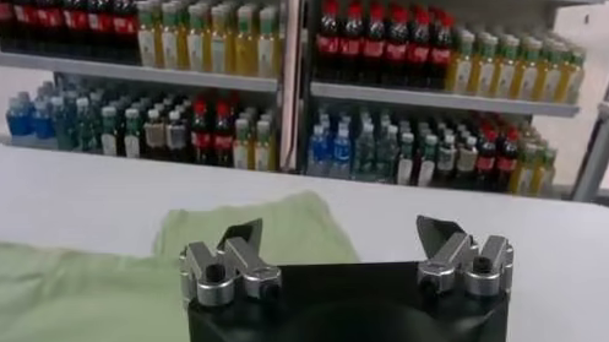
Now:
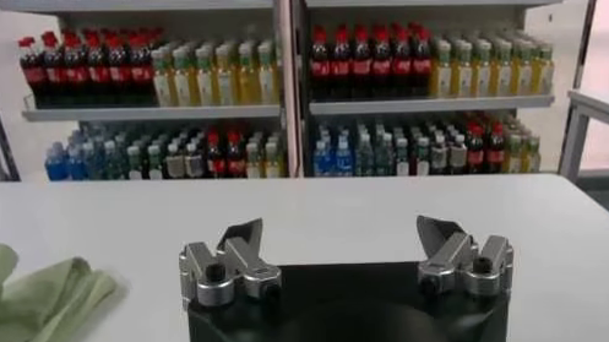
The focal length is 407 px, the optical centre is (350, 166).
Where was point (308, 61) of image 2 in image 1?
[314, 35]
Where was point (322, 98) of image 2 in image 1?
[326, 78]
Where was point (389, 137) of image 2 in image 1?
[394, 130]
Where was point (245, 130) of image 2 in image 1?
[236, 104]
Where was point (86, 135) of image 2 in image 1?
[57, 88]
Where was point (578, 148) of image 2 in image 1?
[602, 167]
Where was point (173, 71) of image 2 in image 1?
[161, 27]
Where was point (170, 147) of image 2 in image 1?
[151, 113]
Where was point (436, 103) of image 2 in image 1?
[450, 99]
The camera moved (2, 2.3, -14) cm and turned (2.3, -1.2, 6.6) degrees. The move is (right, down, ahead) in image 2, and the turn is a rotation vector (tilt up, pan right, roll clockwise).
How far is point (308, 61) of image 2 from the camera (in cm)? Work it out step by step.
In image 1: (314, 35)
Lens distortion: small
With the camera's turn undone = (314, 35) rotated by (-2.3, 1.2, -6.6) degrees = (309, 57)
Shift in y = 57 − 61 = -4 px, too small to triangulate
Depth ≈ 139.0 cm
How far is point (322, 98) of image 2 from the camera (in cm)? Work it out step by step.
In image 1: (326, 78)
Lens distortion: small
With the camera's turn undone = (326, 78) rotated by (-2.3, 1.2, -6.6) degrees = (326, 98)
Shift in x = 326 − 322 = 4 px, too small to triangulate
Depth ≈ 143.7 cm
